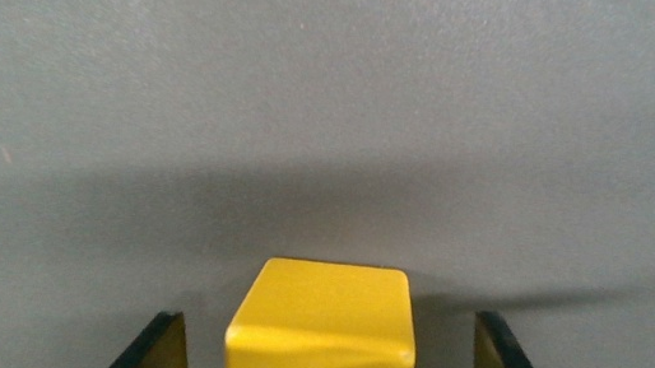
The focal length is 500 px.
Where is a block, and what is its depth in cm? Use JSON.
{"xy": [319, 340], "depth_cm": 12.3}
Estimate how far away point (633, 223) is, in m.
0.17
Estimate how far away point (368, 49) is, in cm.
16.0
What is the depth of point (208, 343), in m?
0.18
